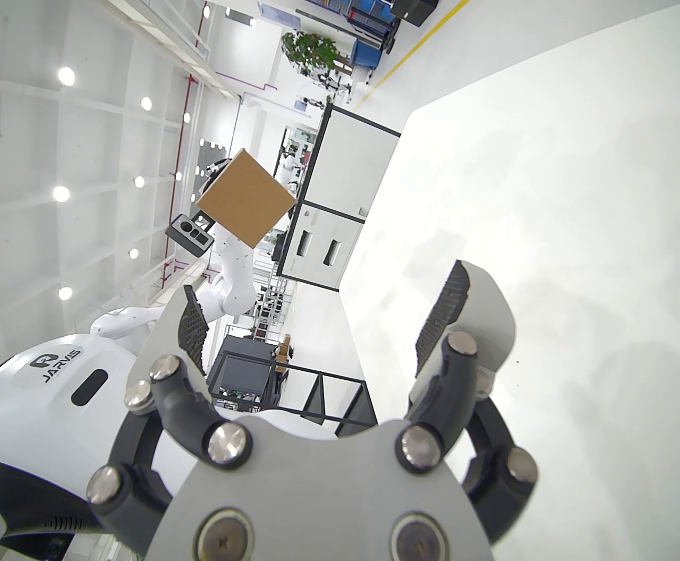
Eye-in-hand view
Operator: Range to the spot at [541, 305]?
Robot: roughly 0.23 meters
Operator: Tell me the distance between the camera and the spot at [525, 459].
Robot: roughly 0.06 meters
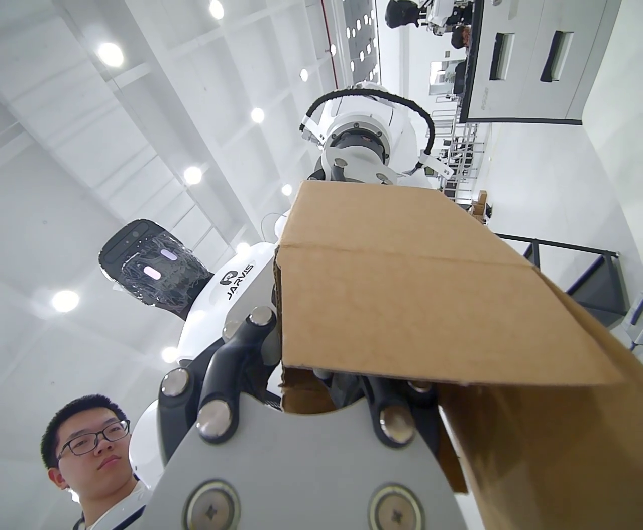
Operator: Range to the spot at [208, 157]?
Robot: roughly 3.80 meters
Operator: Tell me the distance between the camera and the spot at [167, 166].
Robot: roughly 3.45 meters
